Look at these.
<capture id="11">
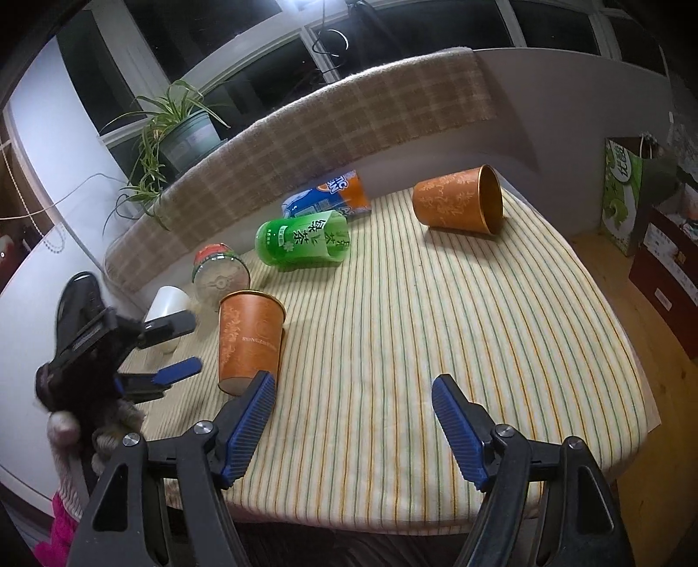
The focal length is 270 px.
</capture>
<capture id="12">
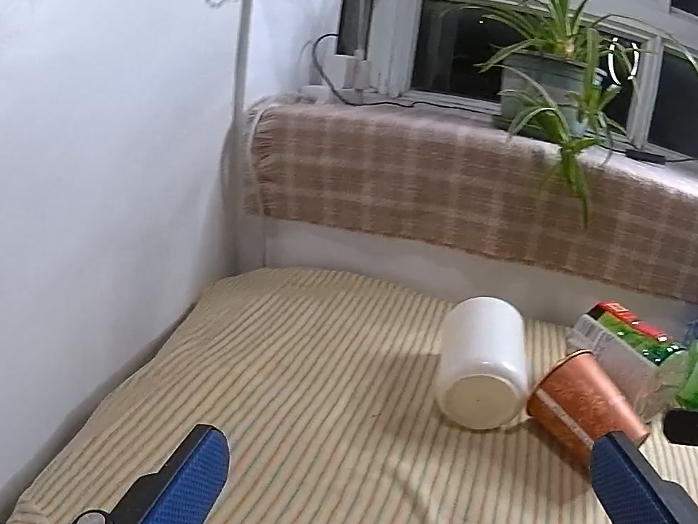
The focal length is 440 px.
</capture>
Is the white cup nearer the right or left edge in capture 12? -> right
